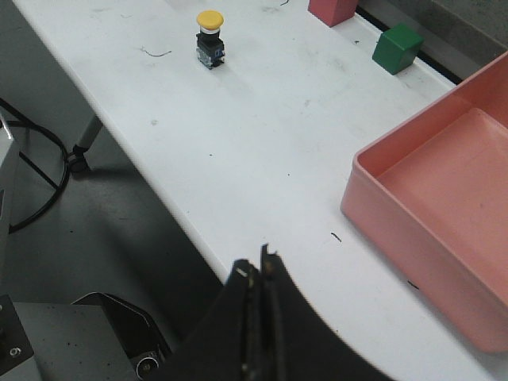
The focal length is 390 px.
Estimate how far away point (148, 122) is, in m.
0.535
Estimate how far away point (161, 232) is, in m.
1.226
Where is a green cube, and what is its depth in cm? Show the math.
Location: (399, 44)
Opposite edges: (380, 37), (413, 59)
Span in the image = √((413 − 380)² + (59 − 37)²) = 40 px
Actual span ≈ 6.3 cm
Depth = focal length × actual span ÷ span in the image = 390 × 6.3 ÷ 40 = 61.4 cm
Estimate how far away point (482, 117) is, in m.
0.576
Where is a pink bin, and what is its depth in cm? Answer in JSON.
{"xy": [425, 194], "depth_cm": 49.6}
